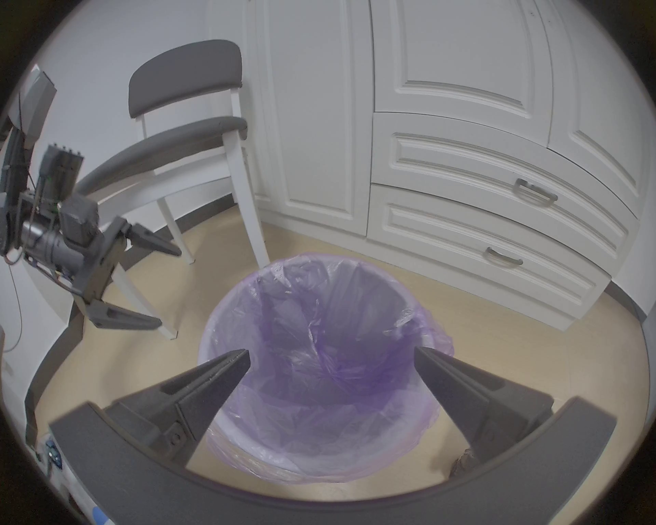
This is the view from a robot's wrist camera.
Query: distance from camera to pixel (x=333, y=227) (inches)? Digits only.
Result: 25.1
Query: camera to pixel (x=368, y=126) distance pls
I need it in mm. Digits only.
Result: 366
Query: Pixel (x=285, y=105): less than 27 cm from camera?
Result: Nope
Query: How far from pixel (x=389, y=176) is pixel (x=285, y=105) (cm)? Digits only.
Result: 39.8
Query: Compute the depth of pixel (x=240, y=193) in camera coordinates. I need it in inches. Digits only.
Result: 10.6
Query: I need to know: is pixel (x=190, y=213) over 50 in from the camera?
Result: Nope
